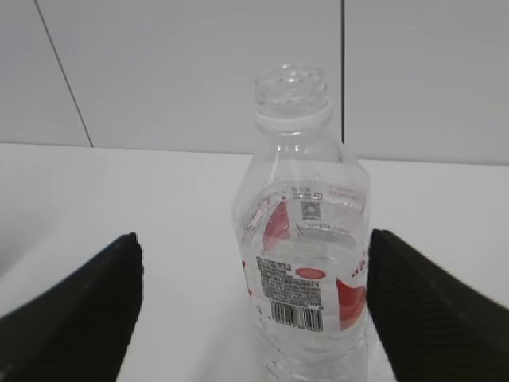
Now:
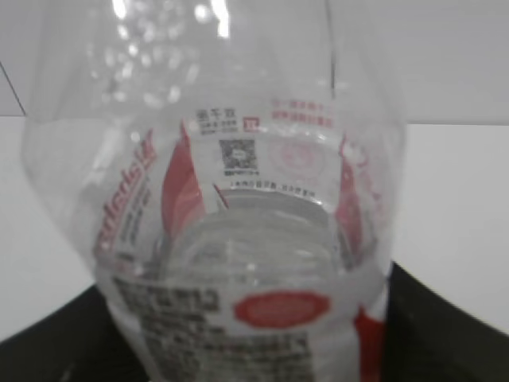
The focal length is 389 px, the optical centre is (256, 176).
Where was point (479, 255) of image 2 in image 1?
[445, 264]
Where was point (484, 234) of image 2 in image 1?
[450, 250]
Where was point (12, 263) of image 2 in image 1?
hidden
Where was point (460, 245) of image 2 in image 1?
[434, 258]
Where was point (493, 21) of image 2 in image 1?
[462, 97]
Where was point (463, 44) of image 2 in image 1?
[441, 111]
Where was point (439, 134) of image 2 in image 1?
[424, 176]
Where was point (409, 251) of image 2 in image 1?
hidden
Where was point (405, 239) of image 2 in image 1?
hidden
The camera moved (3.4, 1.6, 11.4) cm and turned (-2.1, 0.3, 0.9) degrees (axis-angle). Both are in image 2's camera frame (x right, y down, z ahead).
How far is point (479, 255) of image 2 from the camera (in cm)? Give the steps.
In image 1: (445, 264)
Lens distortion: small
With the camera's turn undone = (445, 264) rotated by (2.1, -0.3, -0.9) degrees = (442, 246)
Shift in x = 442 - 479 = -37 px
Pixels from centre = 442 - 256 = 186 px
Depth = (focal length * move right - pixels from centre * move ahead) / shift = (389 * 3.4 - 186 * 11.4) / (-37) = (1322.6 - 2120.4) / (-37) = -797.8 / (-37) = 21.6 cm
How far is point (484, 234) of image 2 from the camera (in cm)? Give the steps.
In image 1: (450, 250)
Lens distortion: small
With the camera's turn undone = (450, 250) rotated by (2.1, -0.3, -0.9) degrees = (447, 232)
Shift in x = 447 - 484 = -37 px
Pixels from centre = 447 - 256 = 191 px
Depth = (focal length * move right - pixels from centre * move ahead) / shift = (389 * 3.4 - 191 * 11.4) / (-37) = (1322.6 - 2177.4) / (-37) = -854.8 / (-37) = 23.1 cm
